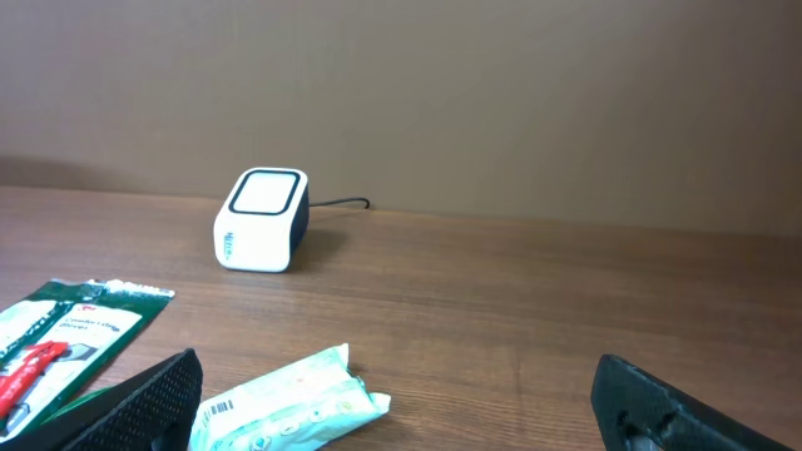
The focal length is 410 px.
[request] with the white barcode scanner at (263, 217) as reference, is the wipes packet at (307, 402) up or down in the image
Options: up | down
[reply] down
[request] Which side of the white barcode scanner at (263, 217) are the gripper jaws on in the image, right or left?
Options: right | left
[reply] right
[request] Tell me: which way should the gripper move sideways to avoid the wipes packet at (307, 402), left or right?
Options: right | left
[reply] right
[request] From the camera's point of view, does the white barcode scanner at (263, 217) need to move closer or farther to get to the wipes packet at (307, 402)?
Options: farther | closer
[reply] closer
